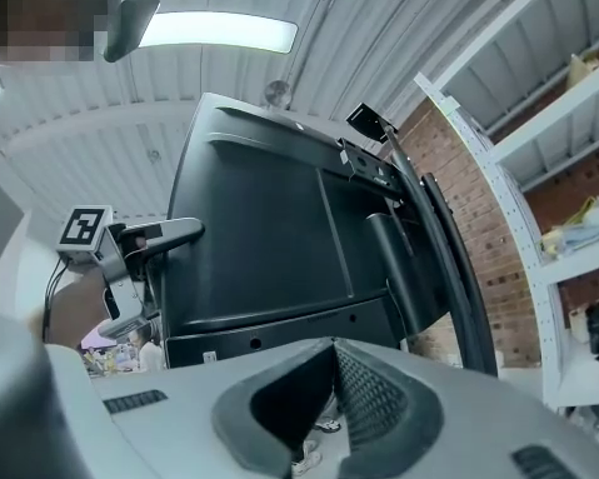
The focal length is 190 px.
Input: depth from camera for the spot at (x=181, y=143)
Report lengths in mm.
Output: about 1829 millimeters
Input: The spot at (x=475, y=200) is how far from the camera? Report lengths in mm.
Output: about 923 millimeters
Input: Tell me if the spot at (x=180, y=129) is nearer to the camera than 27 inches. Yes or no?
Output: no
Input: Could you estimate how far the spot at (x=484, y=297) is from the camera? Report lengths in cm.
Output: about 85.7 centimeters
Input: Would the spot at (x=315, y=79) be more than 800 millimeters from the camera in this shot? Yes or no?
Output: yes
